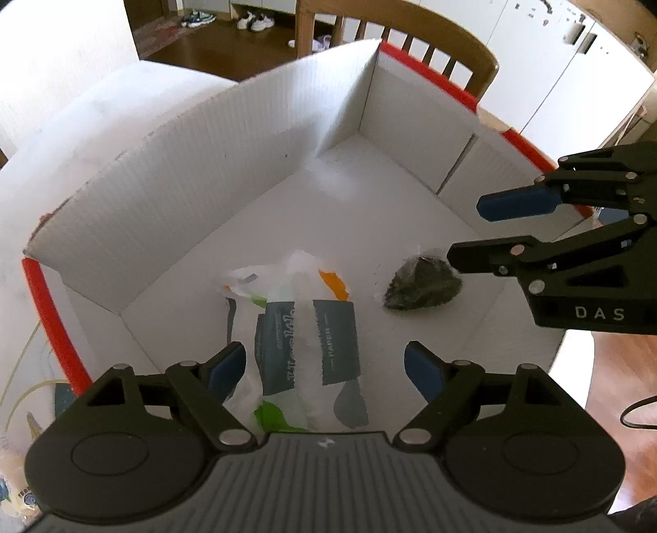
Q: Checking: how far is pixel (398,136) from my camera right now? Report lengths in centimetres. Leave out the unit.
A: 26.7
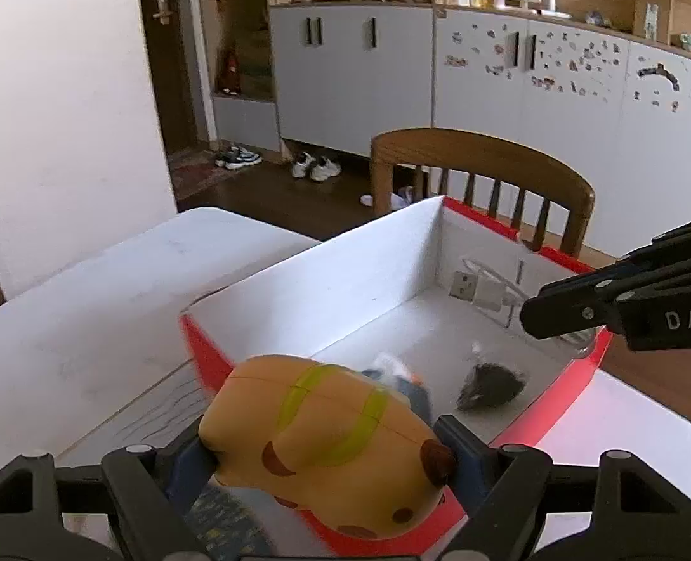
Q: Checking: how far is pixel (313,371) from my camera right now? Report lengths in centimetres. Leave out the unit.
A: 12.8
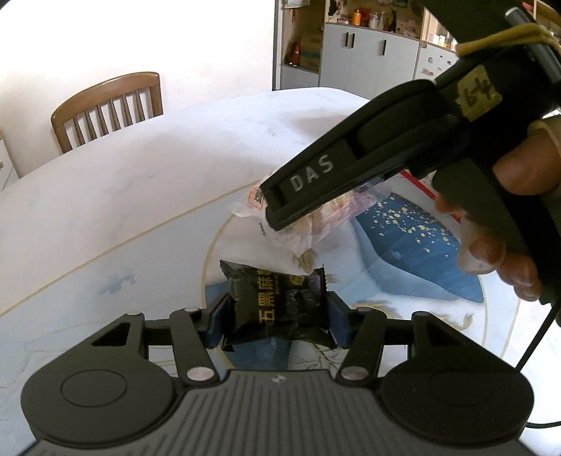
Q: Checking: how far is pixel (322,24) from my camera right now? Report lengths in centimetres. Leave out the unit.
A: 201.6
